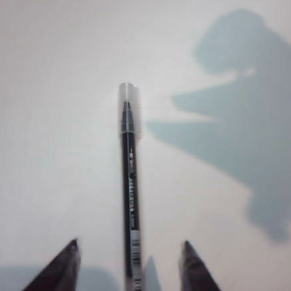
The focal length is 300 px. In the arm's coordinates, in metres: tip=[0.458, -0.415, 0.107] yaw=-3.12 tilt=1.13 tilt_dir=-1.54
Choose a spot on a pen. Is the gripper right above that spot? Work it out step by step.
Pen: at (128, 191)
Where the gripper would land: (139, 283)
Error right in the image ≈ -0.007 m
Error up in the image ≈ 0.042 m
Image right, in the arm's axes = (cos(yaw), sin(yaw)) = (cos(-3.12), sin(-3.12)) = (-1.000, -0.022)
Image up, in the arm's axes = (-sin(yaw), cos(yaw)) = (0.022, -1.000)
Move = error right × image right + error up × image up = -0.007 × (-1.000, -0.022) + 0.042 × (0.022, -1.000) = (0.008, -0.042) m
Target = tip + move = (0.458, -0.415) + (0.008, -0.042) = (0.466, -0.457) m
Distance to move = √(0.008² + (-0.042)²) = 0.043 m
Lined up (within 0.02 m)? 0.043 ≥ 0.02, so no
